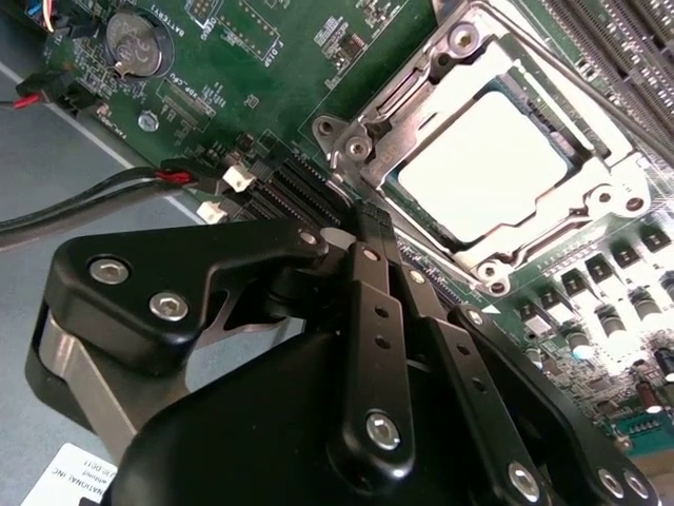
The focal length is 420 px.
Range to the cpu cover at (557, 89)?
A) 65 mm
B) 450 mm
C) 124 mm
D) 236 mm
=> C)
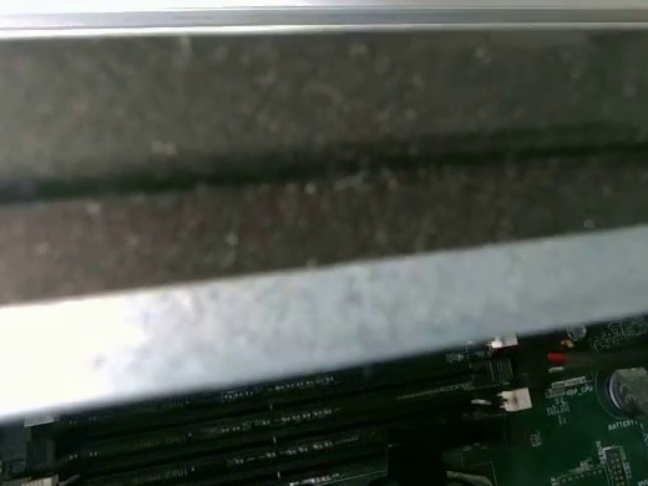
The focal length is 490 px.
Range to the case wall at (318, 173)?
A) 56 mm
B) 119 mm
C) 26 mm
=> C)
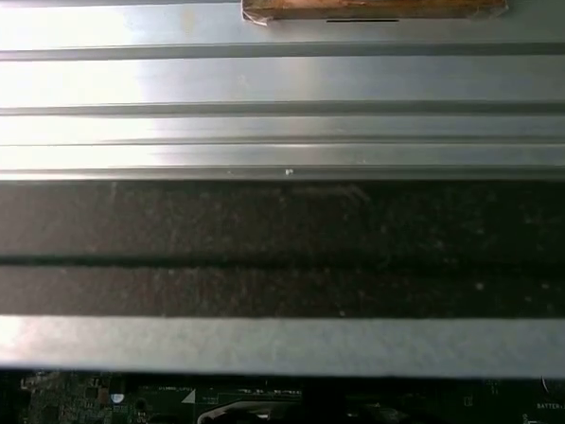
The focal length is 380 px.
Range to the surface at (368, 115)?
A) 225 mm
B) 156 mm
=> A)
